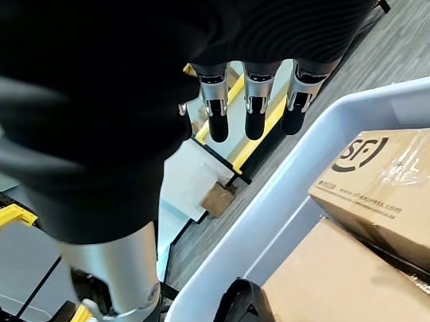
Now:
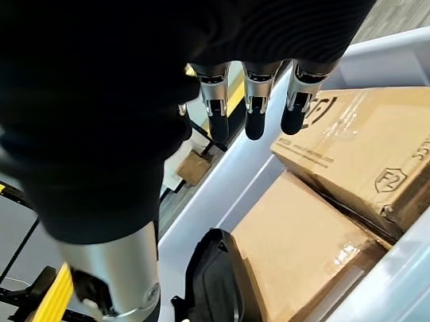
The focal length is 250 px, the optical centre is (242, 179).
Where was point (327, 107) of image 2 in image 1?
[376, 149]
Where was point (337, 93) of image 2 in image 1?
[387, 133]
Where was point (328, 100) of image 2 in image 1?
[377, 141]
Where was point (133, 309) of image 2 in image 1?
on the gripper
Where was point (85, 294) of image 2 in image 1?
on the gripper
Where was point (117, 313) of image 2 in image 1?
on the gripper
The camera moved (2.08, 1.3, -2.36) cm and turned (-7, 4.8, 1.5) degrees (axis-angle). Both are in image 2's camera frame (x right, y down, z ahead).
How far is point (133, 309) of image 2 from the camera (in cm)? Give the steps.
Same point in image 1: it moves with the camera, so can't triangulate
Estimated depth ~ 10.0 cm
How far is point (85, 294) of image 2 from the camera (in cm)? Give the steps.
Same point in image 1: it moves with the camera, so can't triangulate
Estimated depth ~ 9.2 cm
